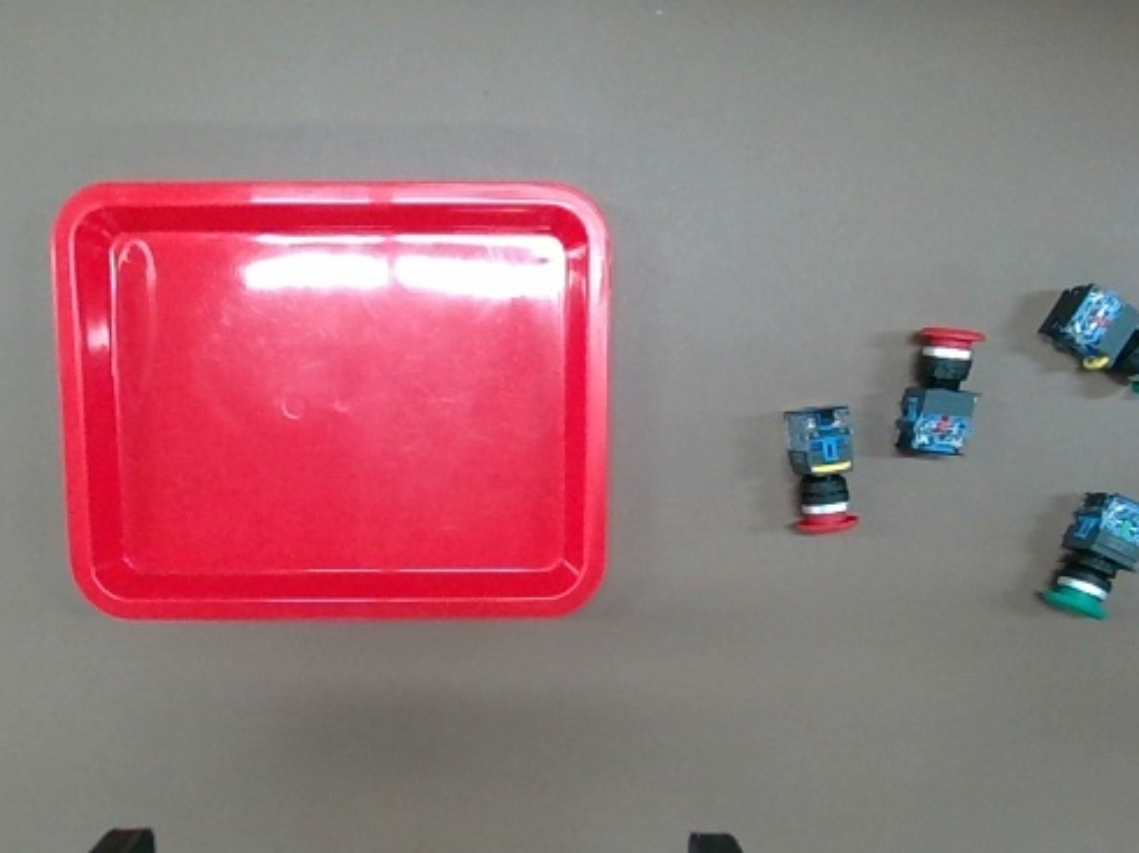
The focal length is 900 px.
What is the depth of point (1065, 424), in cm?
58.6
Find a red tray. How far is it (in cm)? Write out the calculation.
Pixel: (335, 412)
Opposite edges: (61, 402), (605, 402)
Size in the image = 605 − 61 = 544 px
Real size ≈ 33.0 cm
Distance = focal length × real size / size in the image = 900 × 33.0 / 544 = 54.6 cm
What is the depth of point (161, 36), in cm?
54.0
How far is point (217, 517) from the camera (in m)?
0.58
